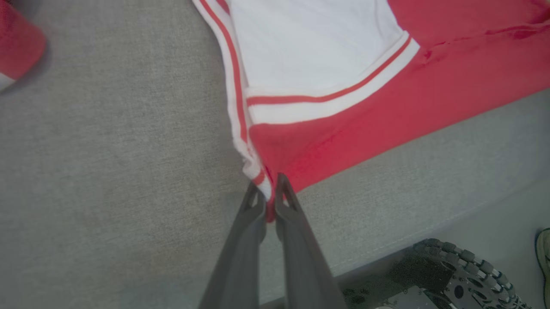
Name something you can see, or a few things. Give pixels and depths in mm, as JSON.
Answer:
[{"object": "garment", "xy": [343, 142], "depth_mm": 145}]

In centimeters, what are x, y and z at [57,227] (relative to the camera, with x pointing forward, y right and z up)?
(10.8, -11.9, -3.5)

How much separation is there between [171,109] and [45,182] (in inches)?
3.07

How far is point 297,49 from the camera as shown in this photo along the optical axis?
0.455 ft

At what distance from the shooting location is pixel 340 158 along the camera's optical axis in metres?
0.146

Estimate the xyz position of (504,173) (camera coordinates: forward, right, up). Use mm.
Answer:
(191, 221, -9)

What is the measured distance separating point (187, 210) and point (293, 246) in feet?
0.273

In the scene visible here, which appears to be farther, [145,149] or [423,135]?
[423,135]

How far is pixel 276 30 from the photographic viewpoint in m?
0.136

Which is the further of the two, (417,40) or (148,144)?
(417,40)

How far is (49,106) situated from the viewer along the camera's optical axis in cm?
10.9

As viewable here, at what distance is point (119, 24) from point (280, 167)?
13.3 centimetres

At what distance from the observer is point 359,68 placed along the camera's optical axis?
0.483 feet

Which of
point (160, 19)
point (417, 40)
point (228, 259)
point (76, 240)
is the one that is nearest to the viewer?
point (228, 259)

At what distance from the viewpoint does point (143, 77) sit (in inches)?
4.90

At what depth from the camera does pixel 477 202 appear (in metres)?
0.180

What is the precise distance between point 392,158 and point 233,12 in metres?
0.155

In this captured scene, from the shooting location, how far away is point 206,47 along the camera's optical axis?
5.38 inches
